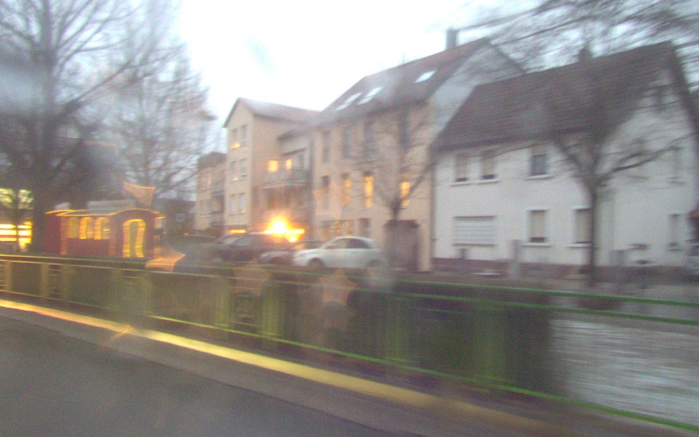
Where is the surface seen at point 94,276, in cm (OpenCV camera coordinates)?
(-464, 103, 965)

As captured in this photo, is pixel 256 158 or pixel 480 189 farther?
pixel 256 158

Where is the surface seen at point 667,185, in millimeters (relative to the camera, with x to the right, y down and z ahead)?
(13855, -1391, 22571)

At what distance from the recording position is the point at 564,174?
2226cm

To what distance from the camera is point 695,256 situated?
20043 mm

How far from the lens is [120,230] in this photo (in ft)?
55.8

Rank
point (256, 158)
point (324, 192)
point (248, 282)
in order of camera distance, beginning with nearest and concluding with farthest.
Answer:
point (248, 282) < point (324, 192) < point (256, 158)

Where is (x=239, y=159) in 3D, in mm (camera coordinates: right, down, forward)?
(-9037, -4699, 43508)

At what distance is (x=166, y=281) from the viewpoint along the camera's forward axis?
8166mm

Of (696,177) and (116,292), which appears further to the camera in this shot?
(696,177)

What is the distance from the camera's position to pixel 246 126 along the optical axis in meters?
43.0

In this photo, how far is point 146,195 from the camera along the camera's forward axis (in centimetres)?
2608

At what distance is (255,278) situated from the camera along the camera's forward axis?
22.2 ft

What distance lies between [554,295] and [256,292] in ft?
12.6

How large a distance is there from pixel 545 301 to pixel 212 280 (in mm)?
4826

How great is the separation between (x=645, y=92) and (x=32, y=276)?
11.9 m

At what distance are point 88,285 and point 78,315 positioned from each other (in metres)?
0.74

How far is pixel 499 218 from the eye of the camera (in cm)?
2453

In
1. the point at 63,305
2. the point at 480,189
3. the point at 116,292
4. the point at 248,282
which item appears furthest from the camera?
the point at 480,189

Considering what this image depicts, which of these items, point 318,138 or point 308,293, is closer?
point 308,293

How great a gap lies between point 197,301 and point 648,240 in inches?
802

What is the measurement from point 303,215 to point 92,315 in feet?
95.8

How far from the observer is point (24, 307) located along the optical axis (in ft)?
35.1
